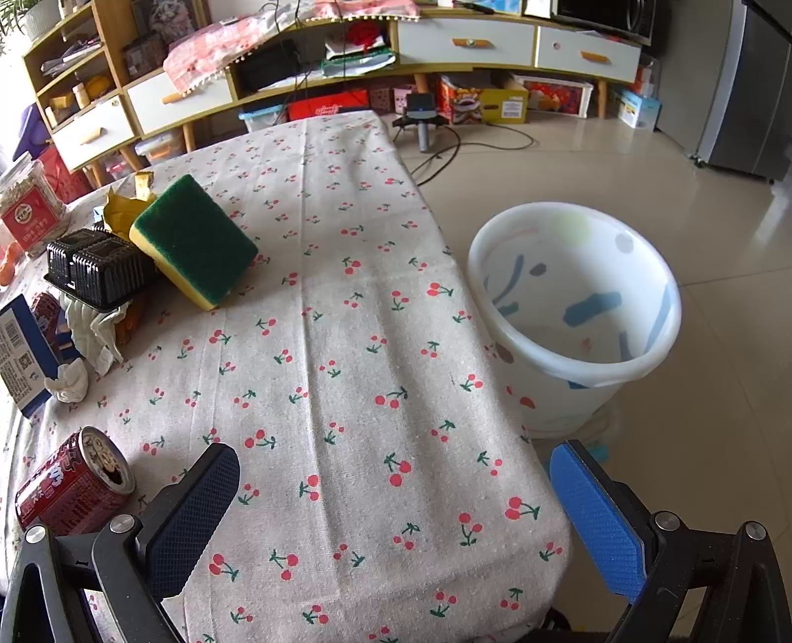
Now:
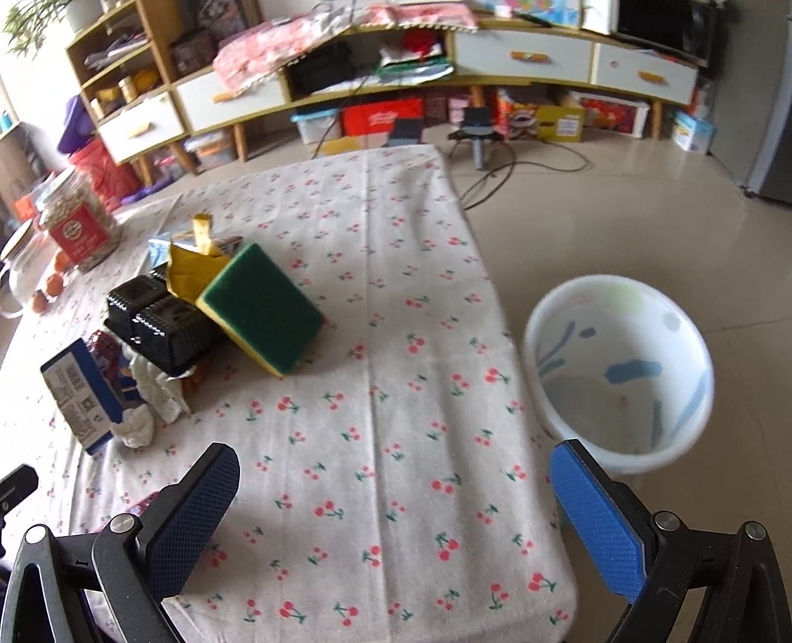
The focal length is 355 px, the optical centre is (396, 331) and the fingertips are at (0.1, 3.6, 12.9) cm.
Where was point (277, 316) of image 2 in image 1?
[208, 243]
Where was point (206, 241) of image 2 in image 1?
[145, 191]
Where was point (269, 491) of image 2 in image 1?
[197, 428]
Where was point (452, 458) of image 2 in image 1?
[396, 371]
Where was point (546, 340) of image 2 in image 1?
[493, 274]
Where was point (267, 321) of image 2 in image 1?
[197, 247]
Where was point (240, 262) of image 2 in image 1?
[173, 191]
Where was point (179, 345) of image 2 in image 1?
[111, 279]
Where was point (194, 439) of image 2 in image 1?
[126, 387]
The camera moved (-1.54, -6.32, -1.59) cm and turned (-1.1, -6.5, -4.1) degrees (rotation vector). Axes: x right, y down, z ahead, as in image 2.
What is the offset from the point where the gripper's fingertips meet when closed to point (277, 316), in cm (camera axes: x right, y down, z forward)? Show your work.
In image 1: (208, 243)
Lens distortion: too large to triangulate
Depth ≈ 24.6 cm
Right of the camera ≈ -8.6 cm
Down from the camera ≈ -1.1 cm
From the fingertips = (right, down, depth) - fingertips = (-8.6, -1.1, 24.6) - (0.1, 3.6, 12.9) = (-8.7, -4.7, 11.7) cm
Between the fingers? no
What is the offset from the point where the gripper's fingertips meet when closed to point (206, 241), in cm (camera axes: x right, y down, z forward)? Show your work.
In image 1: (145, 191)
Lens distortion: too large to triangulate
Depth ≈ 27.5 cm
Right of the camera ≈ -16.8 cm
Down from the camera ≈ -8.0 cm
From the fingertips = (right, down, depth) - fingertips = (-16.8, -8.0, 27.5) - (0.1, 3.6, 12.9) = (-16.9, -11.6, 14.6) cm
Between the fingers? no
